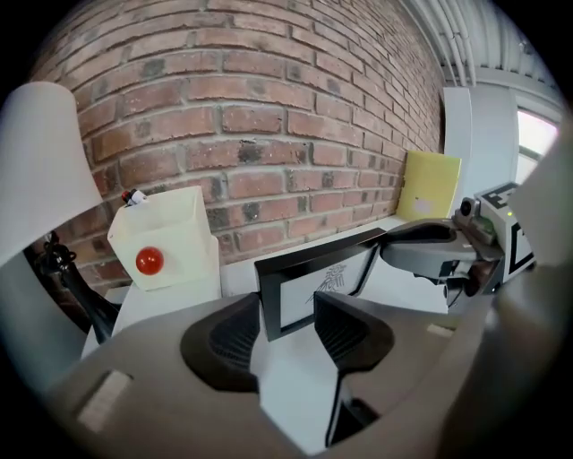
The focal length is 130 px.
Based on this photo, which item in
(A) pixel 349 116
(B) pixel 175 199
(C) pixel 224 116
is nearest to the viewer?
(B) pixel 175 199

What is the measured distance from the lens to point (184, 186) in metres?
0.192

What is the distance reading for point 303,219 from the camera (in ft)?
1.102

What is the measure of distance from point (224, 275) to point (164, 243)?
0.418 feet

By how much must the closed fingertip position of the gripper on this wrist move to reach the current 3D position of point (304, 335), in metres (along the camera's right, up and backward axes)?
(0.017, -0.095, -0.047)

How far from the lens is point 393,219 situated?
0.535 m

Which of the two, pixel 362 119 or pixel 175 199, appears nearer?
pixel 175 199

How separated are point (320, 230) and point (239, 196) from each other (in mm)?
238

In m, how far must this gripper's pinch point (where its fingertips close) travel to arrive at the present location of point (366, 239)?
0.087

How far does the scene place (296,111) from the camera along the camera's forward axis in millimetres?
218

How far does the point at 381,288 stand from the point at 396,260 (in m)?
0.149

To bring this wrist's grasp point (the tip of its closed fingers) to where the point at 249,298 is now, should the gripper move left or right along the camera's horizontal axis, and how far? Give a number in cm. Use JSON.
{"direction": "left", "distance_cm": 3.3}

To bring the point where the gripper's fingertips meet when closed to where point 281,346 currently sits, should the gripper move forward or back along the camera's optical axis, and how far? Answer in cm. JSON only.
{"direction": "forward", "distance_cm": 3.4}

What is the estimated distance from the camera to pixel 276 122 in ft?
0.700

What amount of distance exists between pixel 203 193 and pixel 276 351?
10.53 inches

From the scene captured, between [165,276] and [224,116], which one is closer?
[165,276]

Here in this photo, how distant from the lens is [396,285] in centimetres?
22.0

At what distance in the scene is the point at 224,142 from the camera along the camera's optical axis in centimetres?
19.3

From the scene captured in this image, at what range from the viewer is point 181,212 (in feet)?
0.470

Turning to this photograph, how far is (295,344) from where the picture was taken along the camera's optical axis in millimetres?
146

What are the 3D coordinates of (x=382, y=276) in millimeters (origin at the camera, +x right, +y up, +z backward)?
(207, -103, -247)

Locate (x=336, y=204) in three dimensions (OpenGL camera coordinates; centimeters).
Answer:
(14.1, 6.8, -36.8)

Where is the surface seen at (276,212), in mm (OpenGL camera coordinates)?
(-23, 35, -293)

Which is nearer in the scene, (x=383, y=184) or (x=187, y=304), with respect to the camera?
(x=187, y=304)

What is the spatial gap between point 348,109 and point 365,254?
1.180 ft

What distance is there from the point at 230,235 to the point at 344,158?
0.336 metres

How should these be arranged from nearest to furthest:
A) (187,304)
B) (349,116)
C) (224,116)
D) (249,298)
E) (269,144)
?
(249,298)
(187,304)
(224,116)
(269,144)
(349,116)
